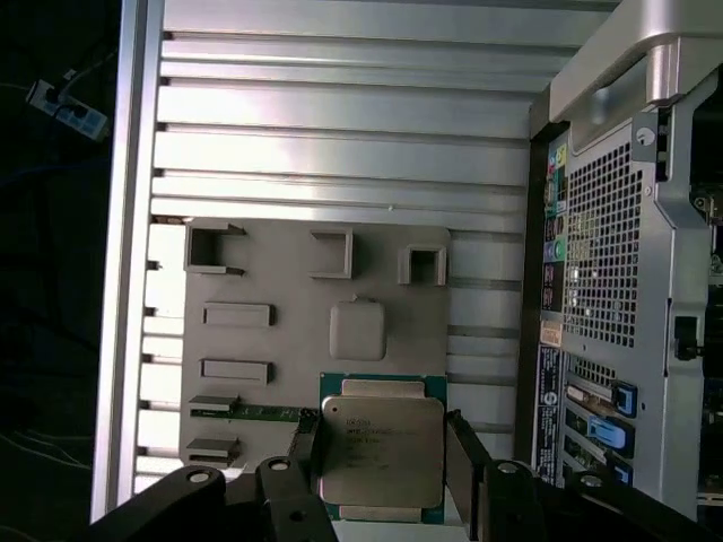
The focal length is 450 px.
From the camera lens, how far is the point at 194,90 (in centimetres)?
38.0

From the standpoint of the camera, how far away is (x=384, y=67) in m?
0.374

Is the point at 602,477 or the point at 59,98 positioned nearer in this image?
the point at 602,477

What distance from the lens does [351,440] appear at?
15.3cm

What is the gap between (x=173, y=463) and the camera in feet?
1.240

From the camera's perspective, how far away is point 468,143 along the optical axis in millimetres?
370

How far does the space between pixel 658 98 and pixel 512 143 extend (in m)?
0.161

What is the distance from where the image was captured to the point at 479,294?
0.369m

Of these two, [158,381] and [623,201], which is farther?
[158,381]

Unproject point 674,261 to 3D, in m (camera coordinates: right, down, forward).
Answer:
(0.142, -0.008, 0.199)

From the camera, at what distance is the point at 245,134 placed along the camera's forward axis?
1.241 feet

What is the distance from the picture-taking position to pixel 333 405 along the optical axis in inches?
6.05

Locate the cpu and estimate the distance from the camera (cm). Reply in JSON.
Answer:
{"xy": [381, 453], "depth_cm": 15.3}

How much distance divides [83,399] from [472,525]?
1.391 metres

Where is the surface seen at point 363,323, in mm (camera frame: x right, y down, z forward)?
(2, 22, 227)

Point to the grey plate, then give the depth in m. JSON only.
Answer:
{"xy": [281, 360], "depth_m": 0.368}

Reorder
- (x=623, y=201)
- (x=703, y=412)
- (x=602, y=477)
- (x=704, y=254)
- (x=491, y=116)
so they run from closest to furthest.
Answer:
(x=602, y=477)
(x=704, y=254)
(x=623, y=201)
(x=703, y=412)
(x=491, y=116)

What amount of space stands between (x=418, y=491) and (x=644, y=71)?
10.02 inches

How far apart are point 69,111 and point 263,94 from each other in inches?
44.96

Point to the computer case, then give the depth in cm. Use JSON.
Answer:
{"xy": [611, 250], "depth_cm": 25.3}
